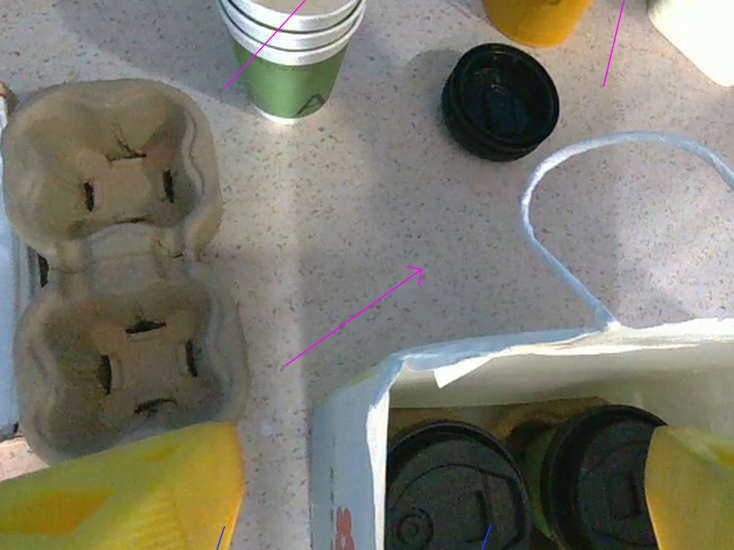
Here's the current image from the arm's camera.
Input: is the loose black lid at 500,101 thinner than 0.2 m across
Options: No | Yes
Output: Yes
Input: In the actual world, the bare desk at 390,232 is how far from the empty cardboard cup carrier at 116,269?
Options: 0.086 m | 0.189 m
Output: 0.189 m
